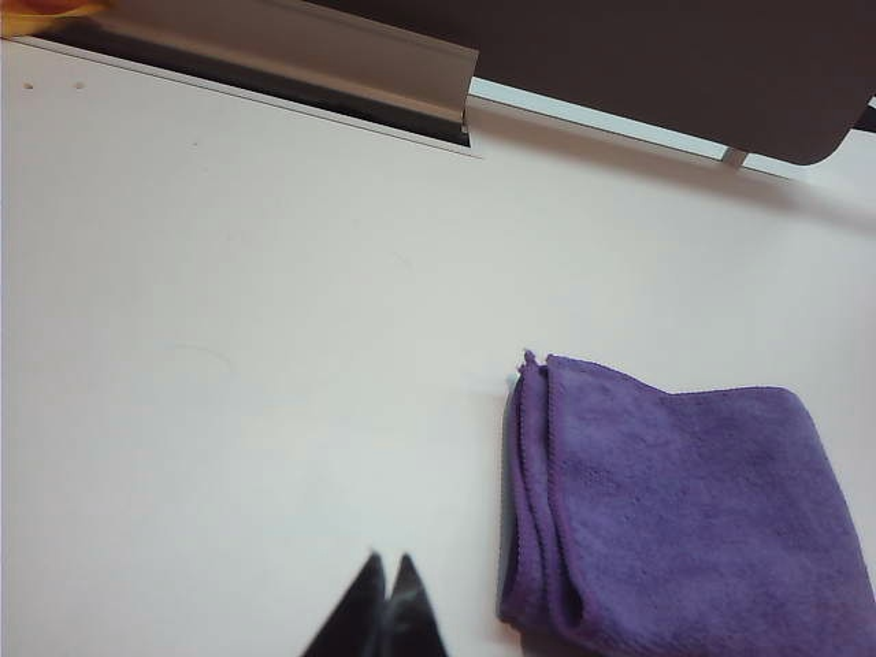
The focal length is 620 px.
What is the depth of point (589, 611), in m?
0.183
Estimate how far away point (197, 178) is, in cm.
37.9
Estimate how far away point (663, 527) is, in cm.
24.1
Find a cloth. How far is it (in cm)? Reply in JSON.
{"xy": [685, 522], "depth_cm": 24.6}
